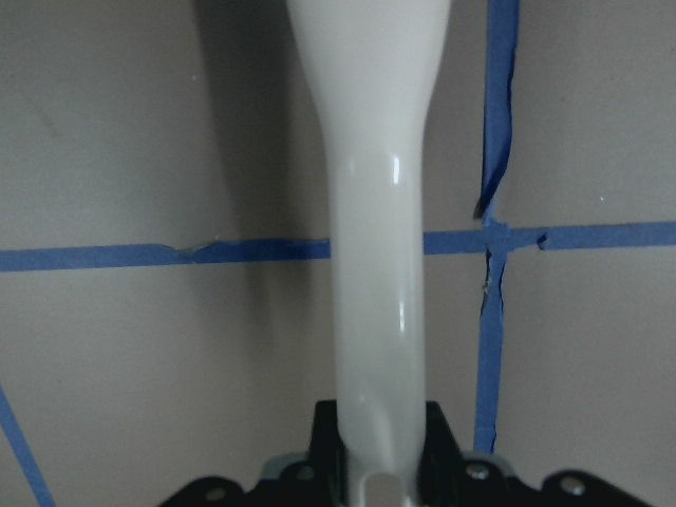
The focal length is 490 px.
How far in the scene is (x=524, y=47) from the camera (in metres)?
0.160

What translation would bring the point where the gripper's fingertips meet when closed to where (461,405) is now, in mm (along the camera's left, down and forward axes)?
(-44, 11, 65)

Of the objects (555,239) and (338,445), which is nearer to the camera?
(338,445)

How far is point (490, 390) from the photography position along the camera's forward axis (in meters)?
0.221

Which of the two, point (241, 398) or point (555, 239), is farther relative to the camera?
point (241, 398)

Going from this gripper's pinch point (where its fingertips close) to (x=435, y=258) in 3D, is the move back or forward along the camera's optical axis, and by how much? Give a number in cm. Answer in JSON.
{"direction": "forward", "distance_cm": 3.4}

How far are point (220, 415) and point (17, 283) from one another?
108mm

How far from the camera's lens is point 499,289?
199 millimetres

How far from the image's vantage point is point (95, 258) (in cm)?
20.5

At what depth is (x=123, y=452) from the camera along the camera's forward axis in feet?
0.832

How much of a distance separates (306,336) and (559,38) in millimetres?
147

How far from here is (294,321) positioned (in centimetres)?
21.2

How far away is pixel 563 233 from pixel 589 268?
0.76 inches

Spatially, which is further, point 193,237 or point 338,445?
point 193,237

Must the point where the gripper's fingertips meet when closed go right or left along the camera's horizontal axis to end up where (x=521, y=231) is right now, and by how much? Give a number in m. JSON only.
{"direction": "right", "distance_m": 0.057}

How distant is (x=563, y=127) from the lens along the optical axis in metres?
0.170

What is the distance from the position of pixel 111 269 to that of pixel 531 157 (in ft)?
0.567

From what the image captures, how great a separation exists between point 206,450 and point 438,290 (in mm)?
146

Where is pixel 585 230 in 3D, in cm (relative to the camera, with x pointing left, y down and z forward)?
(-9.3, -0.9, 18.6)

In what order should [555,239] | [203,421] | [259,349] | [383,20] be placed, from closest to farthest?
[383,20] < [555,239] < [259,349] < [203,421]

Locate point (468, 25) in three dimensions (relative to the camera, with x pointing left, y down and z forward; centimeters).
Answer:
(-4.2, -7.4, 15.8)

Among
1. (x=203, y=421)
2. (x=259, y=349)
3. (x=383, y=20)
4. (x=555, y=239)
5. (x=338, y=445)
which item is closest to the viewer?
(x=383, y=20)

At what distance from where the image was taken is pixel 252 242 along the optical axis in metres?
0.197

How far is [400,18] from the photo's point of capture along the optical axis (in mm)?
109

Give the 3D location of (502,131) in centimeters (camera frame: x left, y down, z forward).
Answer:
(-5.7, -4.3, 17.2)

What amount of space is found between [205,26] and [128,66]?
0.031m

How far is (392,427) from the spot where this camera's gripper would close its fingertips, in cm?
3.7
